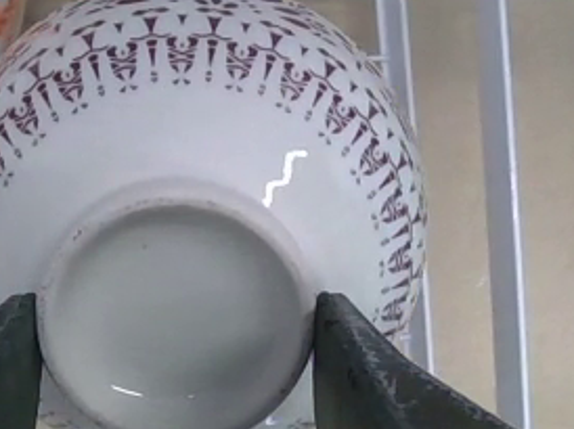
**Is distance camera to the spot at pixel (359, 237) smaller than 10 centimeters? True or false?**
False

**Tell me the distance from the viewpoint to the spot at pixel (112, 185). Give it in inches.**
5 inches

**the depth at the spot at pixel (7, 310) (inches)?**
5 inches

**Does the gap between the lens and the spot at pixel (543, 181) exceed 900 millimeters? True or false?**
False

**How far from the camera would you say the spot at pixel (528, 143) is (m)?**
0.39 meters

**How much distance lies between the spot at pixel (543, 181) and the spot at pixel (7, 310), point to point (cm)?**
31 centimeters

